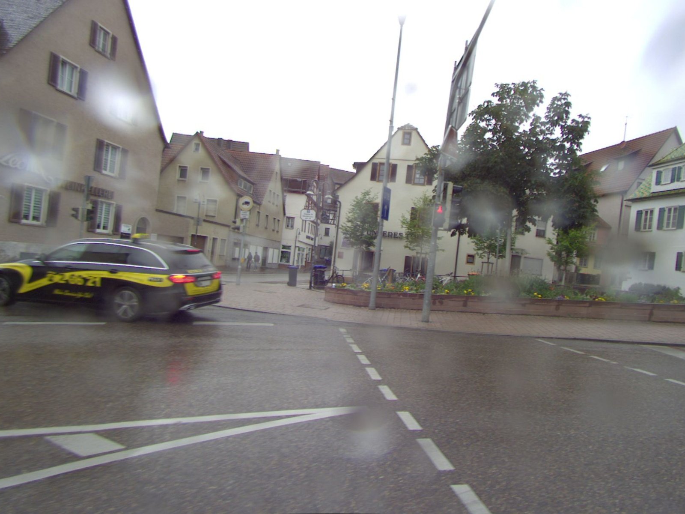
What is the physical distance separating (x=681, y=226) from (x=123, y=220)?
125 ft

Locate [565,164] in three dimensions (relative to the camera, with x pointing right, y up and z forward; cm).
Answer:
(738, 294, 1409)

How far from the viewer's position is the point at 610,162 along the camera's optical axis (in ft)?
149

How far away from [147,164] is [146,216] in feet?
10.3

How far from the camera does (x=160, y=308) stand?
7368mm

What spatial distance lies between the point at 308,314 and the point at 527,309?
631cm

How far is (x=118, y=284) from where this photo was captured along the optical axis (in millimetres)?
7619

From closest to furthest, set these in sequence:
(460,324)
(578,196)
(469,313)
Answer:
(460,324) → (469,313) → (578,196)

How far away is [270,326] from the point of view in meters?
7.94

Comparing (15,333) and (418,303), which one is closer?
(15,333)

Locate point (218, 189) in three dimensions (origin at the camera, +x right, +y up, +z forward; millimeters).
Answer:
(-11097, 5806, 37624)

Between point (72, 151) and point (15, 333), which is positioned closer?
point (15, 333)

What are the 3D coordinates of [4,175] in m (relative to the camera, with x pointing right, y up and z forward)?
(-14.80, 3.42, 18.22)

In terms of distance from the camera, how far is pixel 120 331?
681 centimetres

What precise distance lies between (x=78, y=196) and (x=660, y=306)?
988 inches

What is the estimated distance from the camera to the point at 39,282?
25.5 ft

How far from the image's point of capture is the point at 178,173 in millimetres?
40957

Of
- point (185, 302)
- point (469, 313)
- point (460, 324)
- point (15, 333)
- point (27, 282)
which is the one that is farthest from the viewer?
point (469, 313)

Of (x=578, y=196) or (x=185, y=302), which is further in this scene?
(x=578, y=196)

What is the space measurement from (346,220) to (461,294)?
18974 mm

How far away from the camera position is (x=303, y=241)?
5949 centimetres

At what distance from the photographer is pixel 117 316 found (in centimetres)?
786

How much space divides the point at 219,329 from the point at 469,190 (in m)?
9.63
